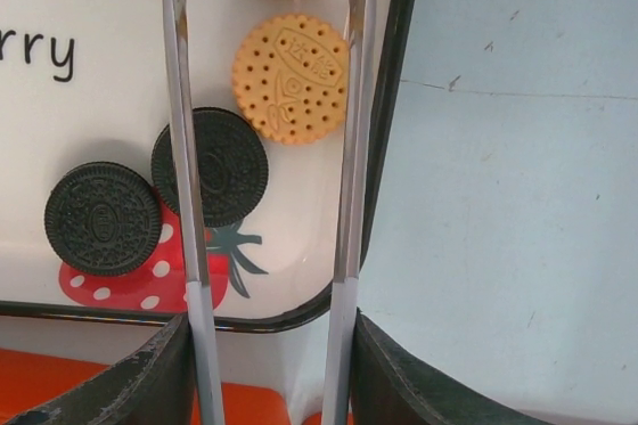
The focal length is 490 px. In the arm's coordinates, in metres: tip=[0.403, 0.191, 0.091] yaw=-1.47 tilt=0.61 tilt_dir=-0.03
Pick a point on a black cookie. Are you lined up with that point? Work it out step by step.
Black cookie: at (104, 221)
Where the gripper would land if lowered vertically: (257, 259)
Error right in the image ≈ -0.061 m
Error up in the image ≈ 0.020 m
Image right, in the arm's axes = (cos(yaw), sin(yaw)) = (cos(-1.47), sin(-1.47)) = (0.101, -0.995)
Image up, in the arm's axes = (-sin(yaw), cos(yaw)) = (0.995, 0.101)
Move = error right * image right + error up * image up = -0.061 * (0.101, -0.995) + 0.020 * (0.995, 0.101) = (0.014, 0.063) m
Target = tip + move = (0.403, 0.191) + (0.014, 0.063) = (0.417, 0.254) m
Distance to move = sqrt(0.014^2 + 0.063^2) = 0.065 m
Lined up (within 0.02 m)? 0.065 >= 0.02, so no
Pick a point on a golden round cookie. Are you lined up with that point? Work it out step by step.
Golden round cookie: at (292, 56)
Where the gripper would land if lowered vertically: (257, 259)
Error right in the image ≈ 0.013 m
Error up in the image ≈ 0.083 m
Image right, in the arm's axes = (cos(yaw), sin(yaw)) = (cos(-1.47), sin(-1.47)) = (0.101, -0.995)
Image up, in the arm's axes = (-sin(yaw), cos(yaw)) = (0.995, 0.101)
Move = error right * image right + error up * image up = 0.013 * (0.101, -0.995) + 0.083 * (0.995, 0.101) = (0.084, -0.005) m
Target = tip + move = (0.403, 0.191) + (0.084, -0.005) = (0.487, 0.186) m
Distance to move = sqrt(0.084^2 + (-0.005)^2) = 0.084 m
Lined up (within 0.02 m)? 0.084 >= 0.02, so no
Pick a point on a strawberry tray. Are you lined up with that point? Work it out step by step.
Strawberry tray: at (13, 91)
Where the gripper would land if lowered vertically: (257, 259)
Error right in the image ≈ -0.093 m
Error up in the image ≈ 0.070 m
Image right, in the arm's axes = (cos(yaw), sin(yaw)) = (cos(-1.47), sin(-1.47)) = (0.101, -0.995)
Image up, in the arm's axes = (-sin(yaw), cos(yaw)) = (0.995, 0.101)
Move = error right * image right + error up * image up = -0.093 * (0.101, -0.995) + 0.070 * (0.995, 0.101) = (0.060, 0.100) m
Target = tip + move = (0.403, 0.191) + (0.060, 0.100) = (0.463, 0.291) m
Distance to move = sqrt(0.060^2 + 0.100^2) = 0.117 m
Lined up (within 0.02 m)? 0.117 >= 0.02, so no
